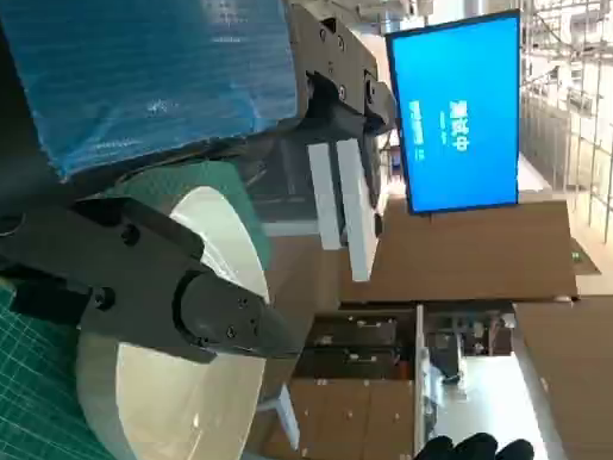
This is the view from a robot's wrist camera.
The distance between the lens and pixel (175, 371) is 0.4m.
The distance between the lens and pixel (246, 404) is 0.5m.
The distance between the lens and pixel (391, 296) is 3.7m.
